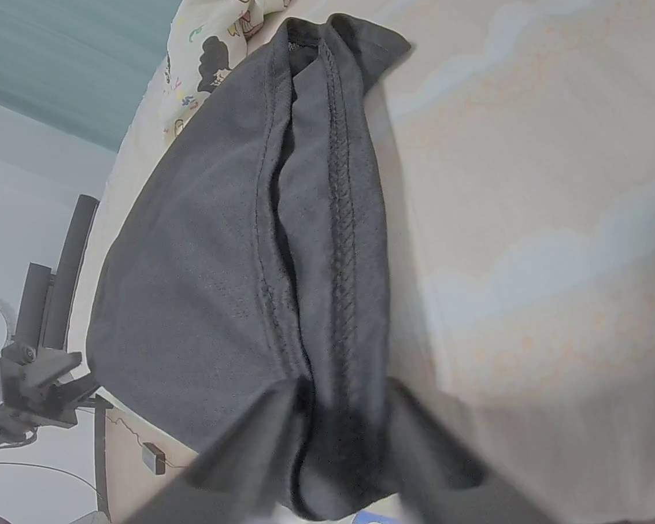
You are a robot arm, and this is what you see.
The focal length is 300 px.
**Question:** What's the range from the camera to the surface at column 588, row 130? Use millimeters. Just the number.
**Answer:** 57

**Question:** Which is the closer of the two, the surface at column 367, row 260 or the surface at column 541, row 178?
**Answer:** surface at column 541, row 178

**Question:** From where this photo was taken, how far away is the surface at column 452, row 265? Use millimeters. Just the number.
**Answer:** 78

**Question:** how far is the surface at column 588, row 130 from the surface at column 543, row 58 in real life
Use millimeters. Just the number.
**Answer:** 30

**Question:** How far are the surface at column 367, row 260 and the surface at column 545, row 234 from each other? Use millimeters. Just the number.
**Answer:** 61

